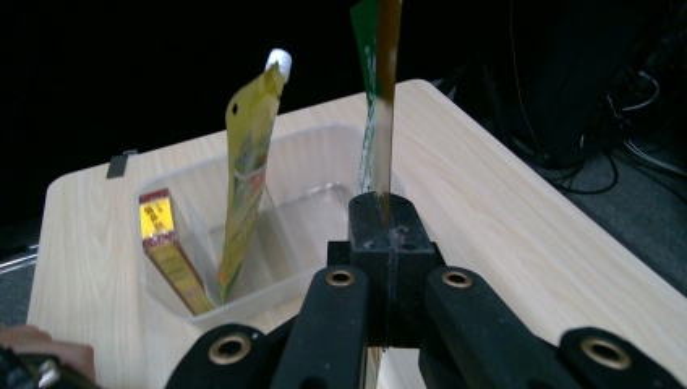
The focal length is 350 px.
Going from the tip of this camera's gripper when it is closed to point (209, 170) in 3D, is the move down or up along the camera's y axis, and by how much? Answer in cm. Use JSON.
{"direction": "up", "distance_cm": 3.1}

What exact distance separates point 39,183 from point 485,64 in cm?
154.6

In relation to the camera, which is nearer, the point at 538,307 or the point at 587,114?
the point at 538,307

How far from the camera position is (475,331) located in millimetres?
56

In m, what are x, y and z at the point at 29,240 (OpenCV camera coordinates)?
(-1.020, 0.150, 1.139)

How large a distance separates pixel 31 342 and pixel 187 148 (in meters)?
0.35

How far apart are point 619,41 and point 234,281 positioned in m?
1.30

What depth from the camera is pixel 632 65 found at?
4.268 feet

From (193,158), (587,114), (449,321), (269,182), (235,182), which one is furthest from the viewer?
(587,114)

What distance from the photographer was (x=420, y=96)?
0.60m

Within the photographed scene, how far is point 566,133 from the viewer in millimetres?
1312

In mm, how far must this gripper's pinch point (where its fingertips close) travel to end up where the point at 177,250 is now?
203

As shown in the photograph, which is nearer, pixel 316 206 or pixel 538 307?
pixel 538 307

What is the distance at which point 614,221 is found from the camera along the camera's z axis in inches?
50.86

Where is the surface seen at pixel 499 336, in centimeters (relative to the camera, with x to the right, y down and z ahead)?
(2.5, 2.2, 5.5)

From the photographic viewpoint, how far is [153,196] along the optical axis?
0.28 meters

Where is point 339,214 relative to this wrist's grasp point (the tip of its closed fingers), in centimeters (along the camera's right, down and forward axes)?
(-1.3, 1.8, 31.7)

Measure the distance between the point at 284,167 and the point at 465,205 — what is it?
0.23 meters

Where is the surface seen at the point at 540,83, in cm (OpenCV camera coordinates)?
(73.3, -41.4, 130.2)

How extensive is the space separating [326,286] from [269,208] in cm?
37.5

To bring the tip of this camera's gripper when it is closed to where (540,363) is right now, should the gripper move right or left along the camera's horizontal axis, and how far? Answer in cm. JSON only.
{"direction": "right", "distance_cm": 1.9}

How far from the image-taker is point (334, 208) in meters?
0.44

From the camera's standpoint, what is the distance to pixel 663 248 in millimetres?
1208

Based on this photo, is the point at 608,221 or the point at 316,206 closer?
the point at 316,206

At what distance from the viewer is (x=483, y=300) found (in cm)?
6.4

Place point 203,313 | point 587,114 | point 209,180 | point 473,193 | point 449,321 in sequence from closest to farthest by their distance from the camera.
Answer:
point 449,321 → point 203,313 → point 209,180 → point 473,193 → point 587,114

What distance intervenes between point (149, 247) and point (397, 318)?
22.7cm
